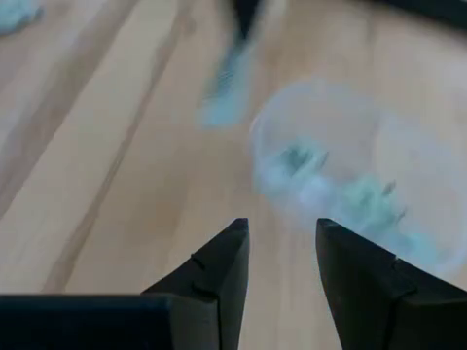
The bin located at x=366, y=190: how far in front of the fingers, along the direction the hand points? Measure in millimeters. Roughly is fine. Format: JSON
=> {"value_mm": 129}
Can you see if the bin located at x=366, y=190 is left of the fingertips? Format: JSON
=> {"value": false}
